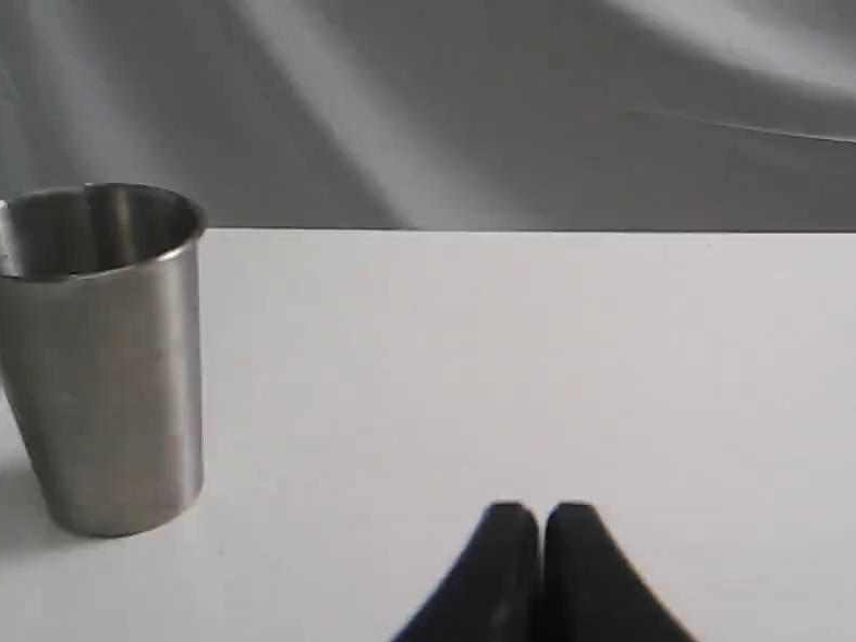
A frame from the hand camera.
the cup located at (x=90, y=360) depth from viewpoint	33.9 cm
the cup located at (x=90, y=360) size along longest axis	13.3 cm
